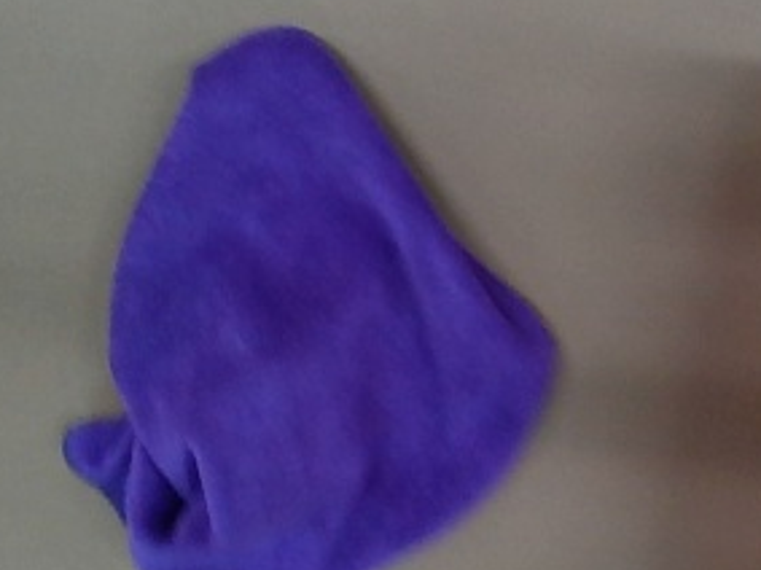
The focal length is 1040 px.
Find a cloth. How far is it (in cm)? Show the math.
Position in the image: (332, 380)
Opposite edges: (143, 193), (418, 544)
Size in pixels = sqrt((418 - 143)^2 + (544 - 193)^2) = 446 px
Real size ≈ 17.4 cm
Distance from the camera = focal length * real size / size in pixels = 1040 * 17.4 / 446 = 40.6 cm
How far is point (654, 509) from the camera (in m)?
0.42
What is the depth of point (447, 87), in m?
0.37
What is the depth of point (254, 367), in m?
0.37
